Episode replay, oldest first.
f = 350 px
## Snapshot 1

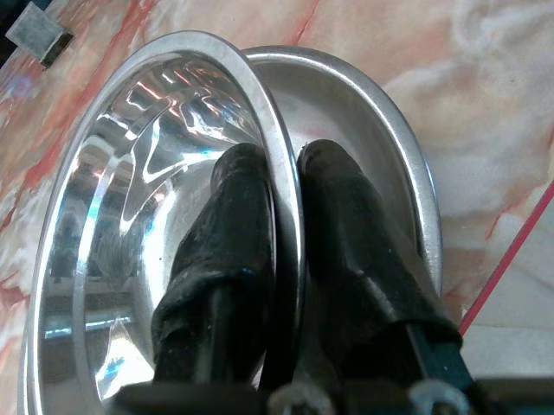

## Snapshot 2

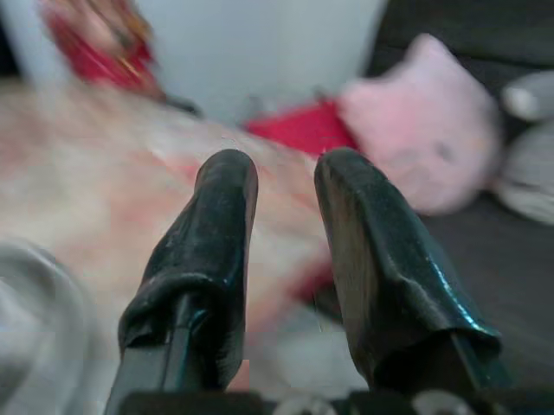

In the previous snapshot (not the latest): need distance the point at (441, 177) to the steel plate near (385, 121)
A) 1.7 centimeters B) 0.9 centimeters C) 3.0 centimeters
C
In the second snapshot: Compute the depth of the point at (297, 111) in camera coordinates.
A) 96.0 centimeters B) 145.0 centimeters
A
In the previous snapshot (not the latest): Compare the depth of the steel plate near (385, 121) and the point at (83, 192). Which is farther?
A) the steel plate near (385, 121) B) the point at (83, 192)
B
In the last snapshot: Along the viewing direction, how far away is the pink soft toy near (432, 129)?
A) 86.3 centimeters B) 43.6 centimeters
A
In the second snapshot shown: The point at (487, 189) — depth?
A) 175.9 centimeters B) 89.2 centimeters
B
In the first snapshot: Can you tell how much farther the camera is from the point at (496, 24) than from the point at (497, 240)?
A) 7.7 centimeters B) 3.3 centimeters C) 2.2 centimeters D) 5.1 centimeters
B
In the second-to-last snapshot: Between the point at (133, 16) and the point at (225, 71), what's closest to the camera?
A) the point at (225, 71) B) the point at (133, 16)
A
